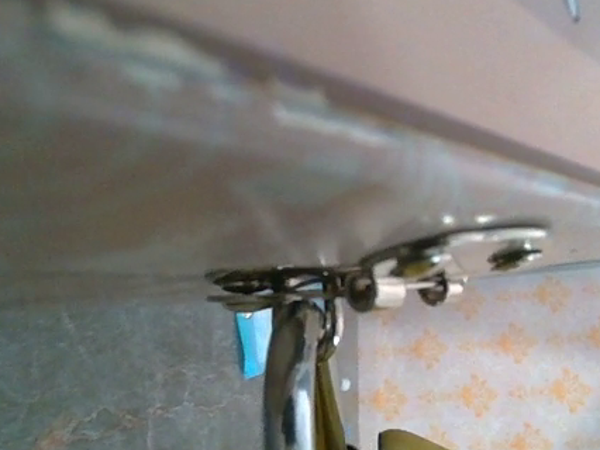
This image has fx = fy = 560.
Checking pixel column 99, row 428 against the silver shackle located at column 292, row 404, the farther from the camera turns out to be pixel column 99, row 428.
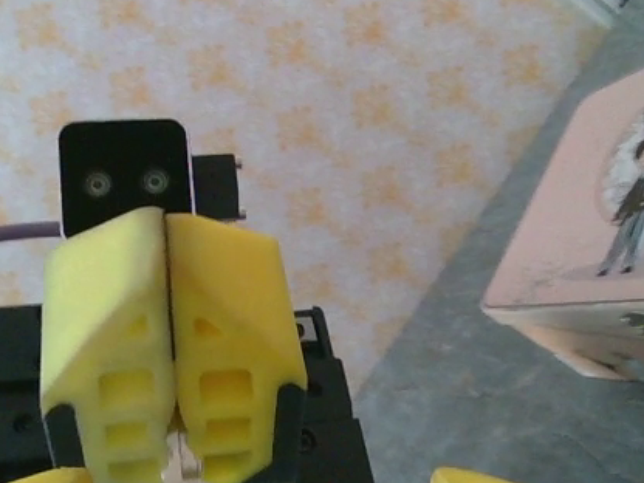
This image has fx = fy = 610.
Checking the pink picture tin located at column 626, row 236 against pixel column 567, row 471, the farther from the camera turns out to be pixel column 567, row 471.
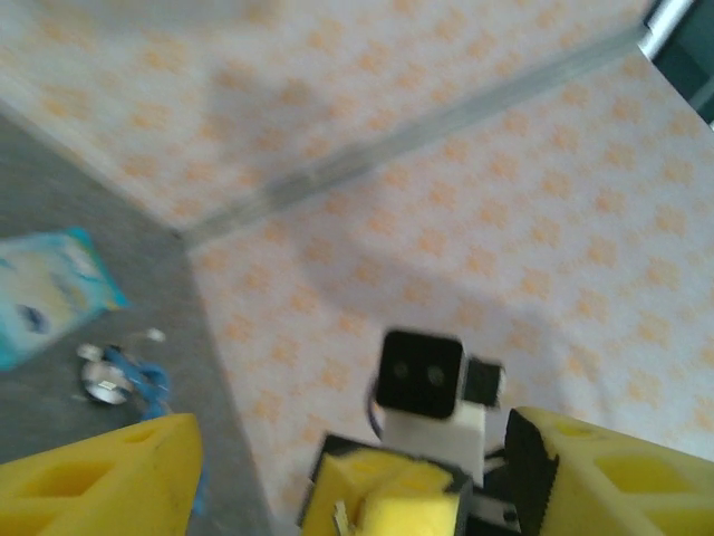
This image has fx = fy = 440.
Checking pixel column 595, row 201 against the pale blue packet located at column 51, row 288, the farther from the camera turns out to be pixel column 595, row 201.
